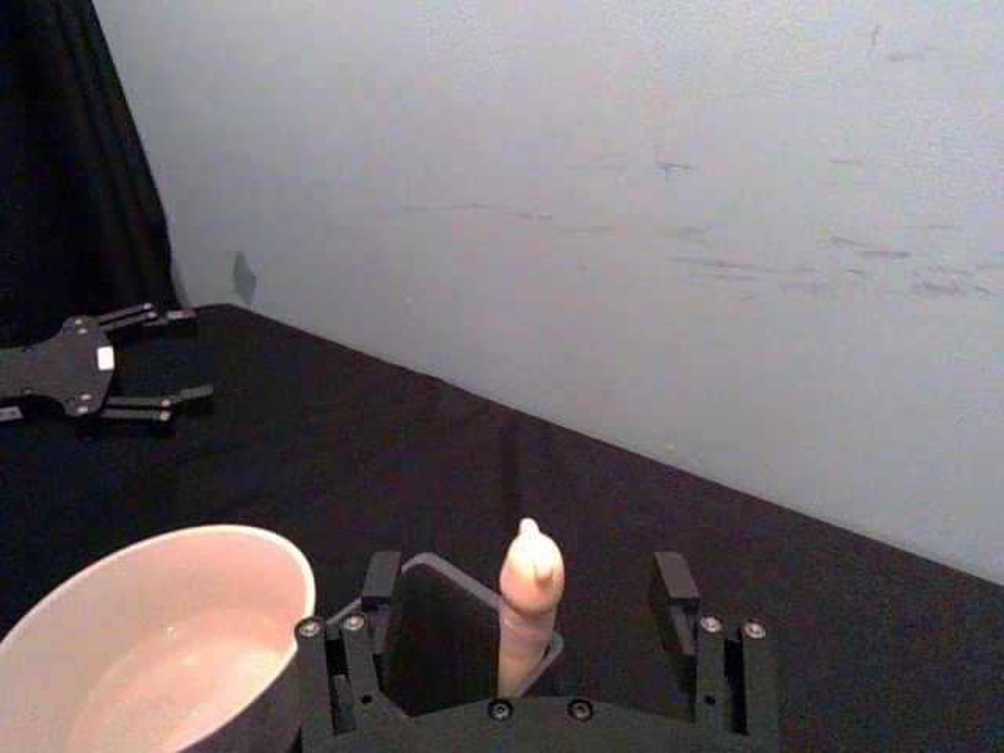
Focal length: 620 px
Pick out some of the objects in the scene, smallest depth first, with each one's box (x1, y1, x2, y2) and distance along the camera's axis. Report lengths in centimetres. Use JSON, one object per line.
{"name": "beige rubber toy", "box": [499, 518, 565, 697], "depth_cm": 15.9}
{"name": "white bowl", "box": [0, 526, 315, 753], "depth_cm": 31.4}
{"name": "black curtain", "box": [0, 0, 177, 348], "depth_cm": 89.4}

